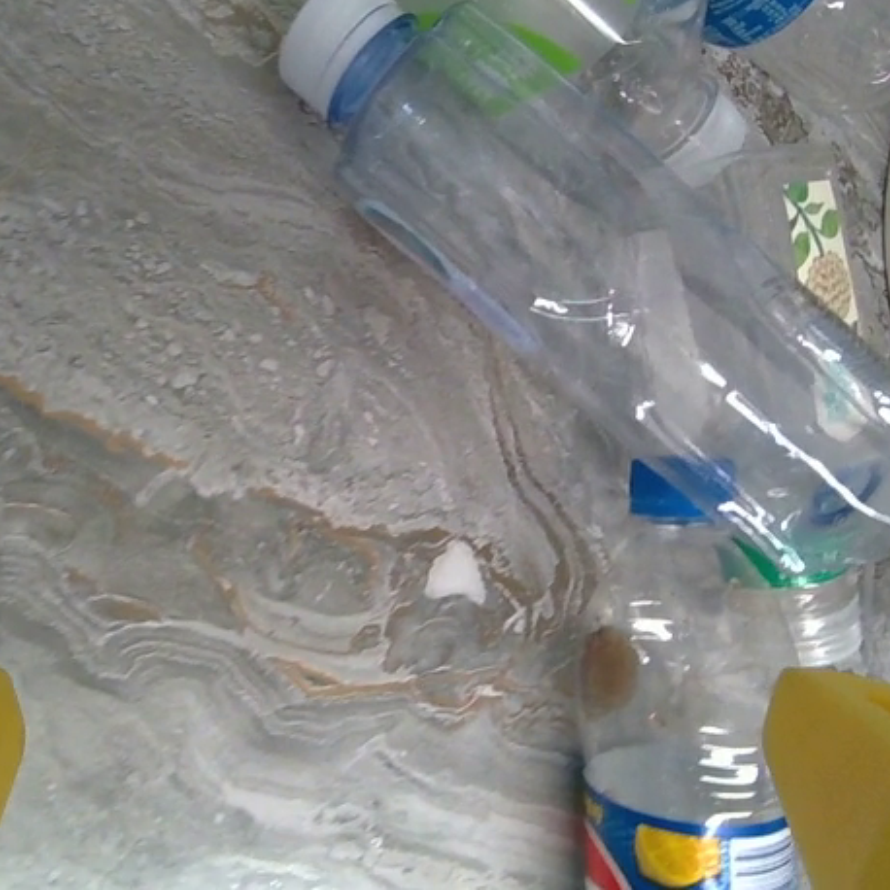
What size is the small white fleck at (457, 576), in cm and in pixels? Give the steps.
Actual size: about 1.6 cm
Edge pixels: (455, 596), (462, 540)
Apparent size = sqrt((462 - 455)^2 + (596 - 540)^2) = 56 px
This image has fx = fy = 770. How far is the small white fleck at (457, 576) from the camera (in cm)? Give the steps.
Distance = focal length * actual size / apparent size = 770 * 1.6 / 56 = 22.0 cm
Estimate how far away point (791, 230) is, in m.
0.216
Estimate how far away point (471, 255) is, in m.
0.183
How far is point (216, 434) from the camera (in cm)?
18.9
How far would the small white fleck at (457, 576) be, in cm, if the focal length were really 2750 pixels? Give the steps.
Distance = focal length * actual size / apparent size = 2750 * 1.6 / 56 = 78.6 cm
